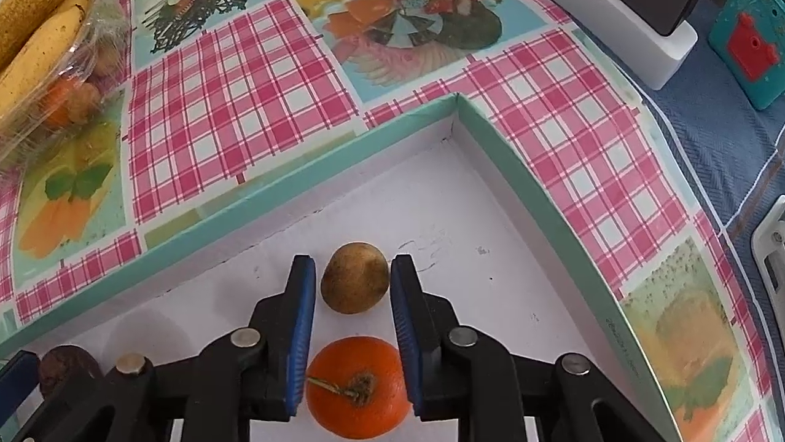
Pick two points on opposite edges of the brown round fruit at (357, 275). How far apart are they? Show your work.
True span ≈ 2.7 cm
Opposite edges: (339, 313), (373, 245)
Apparent span = √((373 − 339)² + (313 − 245)²) = 76 px
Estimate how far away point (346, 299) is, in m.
0.122
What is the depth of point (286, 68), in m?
0.190
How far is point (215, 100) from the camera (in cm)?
18.9
